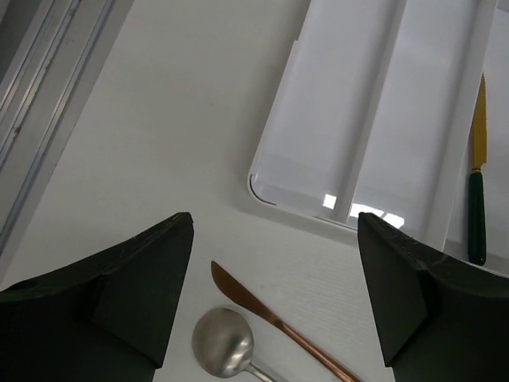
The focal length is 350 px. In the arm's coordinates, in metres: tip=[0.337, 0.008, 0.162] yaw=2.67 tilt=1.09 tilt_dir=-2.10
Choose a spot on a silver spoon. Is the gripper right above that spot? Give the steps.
Silver spoon: pixel (223, 346)
Spot straight below the gripper: (263, 235)
Error right in the picture: about -0.032 m
Error up in the picture: about -0.087 m
Picture right, in the arm's axes = (cos(yaw), sin(yaw)) = (cos(2.67), sin(2.67)) = (-0.891, 0.454)
Picture up, in the arm's axes = (-sin(yaw), cos(yaw)) = (-0.454, -0.891)
Move = error right * picture right + error up * picture up = -0.032 * (-0.891, 0.454) + (-0.087) * (-0.454, -0.891) = (0.068, 0.063) m
Target = tip + move = (0.337, 0.008) + (0.068, 0.063) = (0.405, 0.071) m
Length of the move = sqrt(0.068^2 + 0.063^2) = 0.093 m
Lined up (within 0.02 m)? 0.093 >= 0.02, so no
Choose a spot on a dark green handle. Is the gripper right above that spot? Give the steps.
Dark green handle: pixel (478, 197)
Spot straight below the gripper: (263, 235)
Error right in the picture: about 0.189 m
Error up in the picture: about 0.031 m
Picture right, in the arm's axes = (cos(yaw), sin(yaw)) = (cos(2.67), sin(2.67)) = (-0.891, 0.454)
Picture up, in the arm's axes = (-sin(yaw), cos(yaw)) = (-0.454, -0.891)
Move = error right * picture right + error up * picture up = 0.189 * (-0.891, 0.454) + 0.031 * (-0.454, -0.891) = (-0.182, 0.058) m
Target = tip + move = (0.337, 0.008) + (-0.182, 0.058) = (0.155, 0.066) m
Length of the move = sqrt((-0.182)^2 + 0.058^2) = 0.191 m
Lined up (within 0.02 m)? 0.191 >= 0.02, so no
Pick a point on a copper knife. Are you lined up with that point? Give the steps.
Copper knife: pixel (267, 315)
Spot straight below the gripper: (263, 235)
Error right in the picture: about 0.003 m
Error up in the picture: about -0.066 m
Picture right, in the arm's axes = (cos(yaw), sin(yaw)) = (cos(2.67), sin(2.67)) = (-0.891, 0.454)
Picture up, in the arm's axes = (-sin(yaw), cos(yaw)) = (-0.454, -0.891)
Move = error right * picture right + error up * picture up = 0.003 * (-0.891, 0.454) + (-0.066) * (-0.454, -0.891) = (0.027, 0.060) m
Target = tip + move = (0.337, 0.008) + (0.027, 0.060) = (0.364, 0.068) m
Length of the move = sqrt(0.027^2 + 0.060^2) = 0.066 m
Lined up (within 0.02 m)? 0.066 >= 0.02, so no
